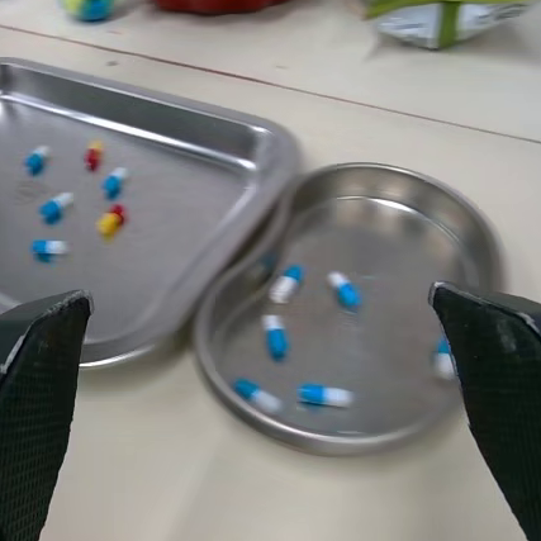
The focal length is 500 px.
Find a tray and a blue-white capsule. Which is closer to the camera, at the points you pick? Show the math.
Tray: pixel (380, 224), depth ~ 27.2 cm
Blue-white capsule: pixel (247, 389), depth ~ 20.2 cm
Compare the depths: 20.2 < 27.2
Closer: blue-white capsule
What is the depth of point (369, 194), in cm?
27.9
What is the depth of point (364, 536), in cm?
16.1
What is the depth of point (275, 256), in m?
0.249
